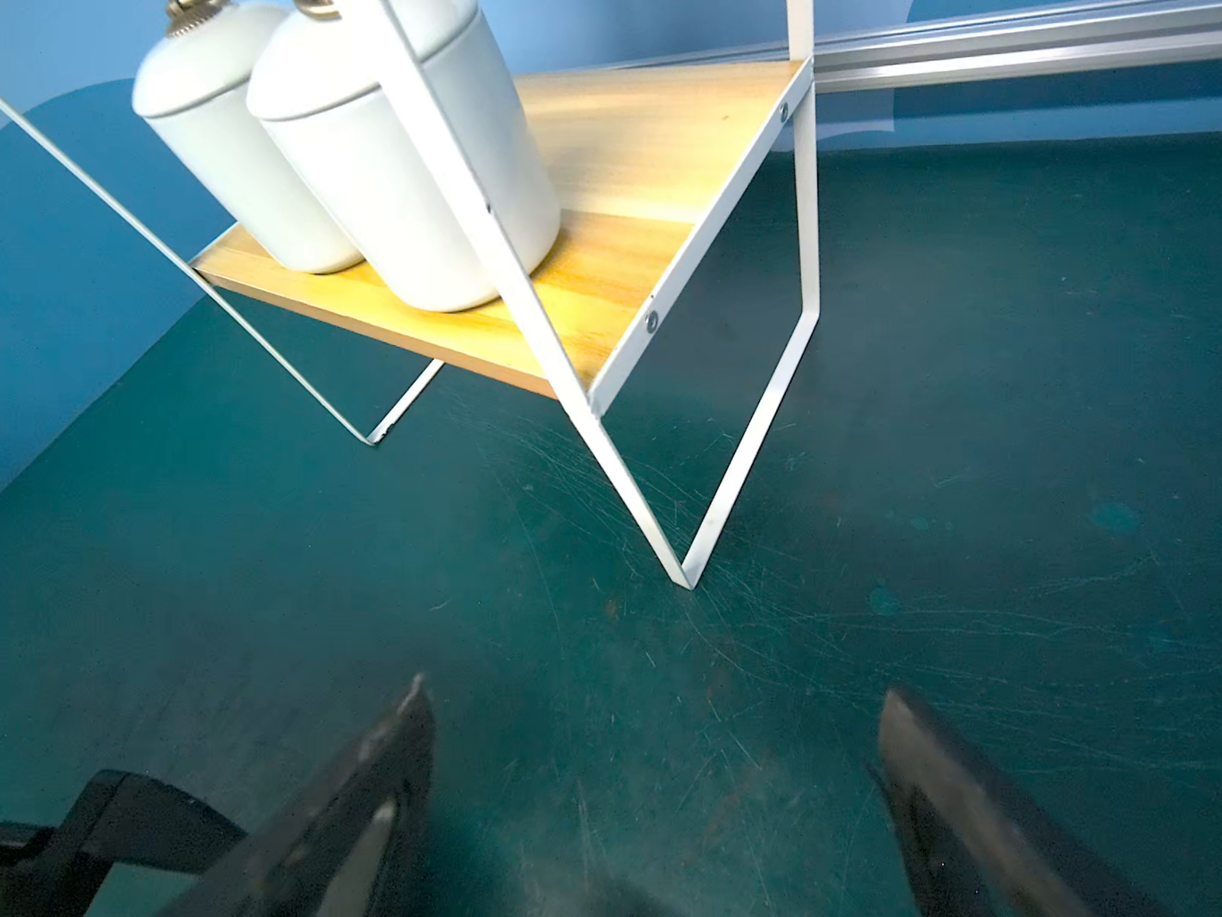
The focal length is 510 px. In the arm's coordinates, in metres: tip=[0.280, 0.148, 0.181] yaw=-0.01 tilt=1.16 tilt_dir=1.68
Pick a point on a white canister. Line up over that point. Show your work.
White canister: at (189, 97)
Going straight down, the gripper lands at: (738, 821)
Gap right in the picture ≈ -0.158 m
Gap up in the picture ≈ 0.187 m
Picture right, in the arm's axes = (cos(yaw), sin(yaw)) = (cos(-0.01), sin(-0.01)) = (1.000, -0.010)
Picture up, in the arm's axes = (-sin(yaw), cos(yaw)) = (0.010, 1.000)
Move = gap right * picture right + gap up * picture up = -0.158 * (1.000, -0.010) + 0.187 * (0.010, 1.000) = (-0.156, 0.189) m
New position = tip + move = (0.280, 0.148) + (-0.156, 0.189) = (0.124, 0.337) m
Length of the move = sqrt((-0.156)^2 + 0.189^2) = 0.245 m
Already lined up (within 0.02 m)? 0.245 >= 0.02, so no
